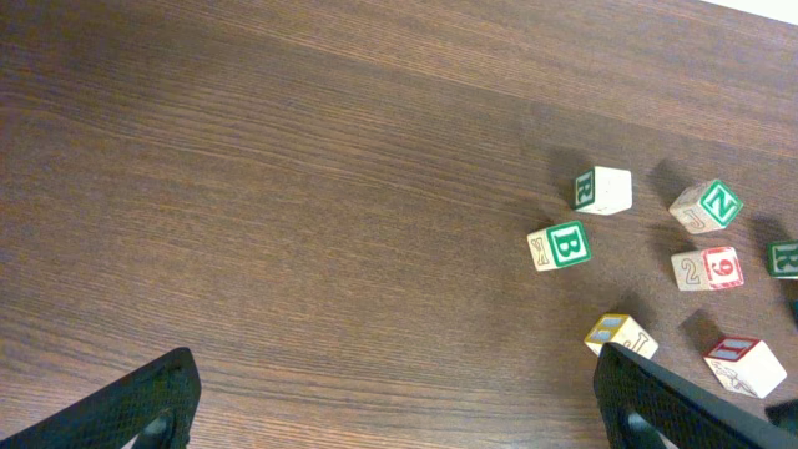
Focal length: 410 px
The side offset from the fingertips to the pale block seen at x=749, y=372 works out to 25.9 centimeters to the right.
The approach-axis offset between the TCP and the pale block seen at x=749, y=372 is 14.8 centimeters.
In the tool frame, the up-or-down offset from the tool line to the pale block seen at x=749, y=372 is 15.6 centimeters down.
